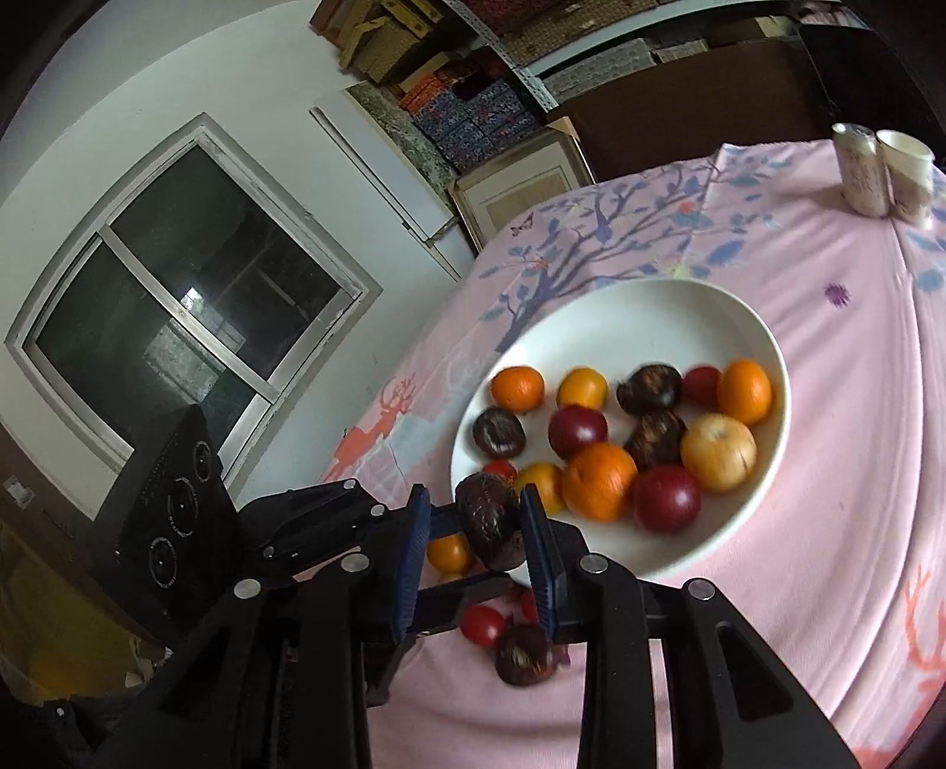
Would pulling the small orange located at x=744, y=388 to the left bring it closer to the centre of the photo? Yes.
Measuring each object's horizontal distance from the right edge of the image, which is farther, the big dark fruit located at x=497, y=428 or the small orange located at x=744, y=388? The big dark fruit.
Would the lens need a shorter focus distance for the small orange located at x=744, y=388 than for the big dark fruit located at x=497, y=428? Yes.
Because of the white plate located at x=684, y=324, which side of the frame is the risky lane, right or left? Right.
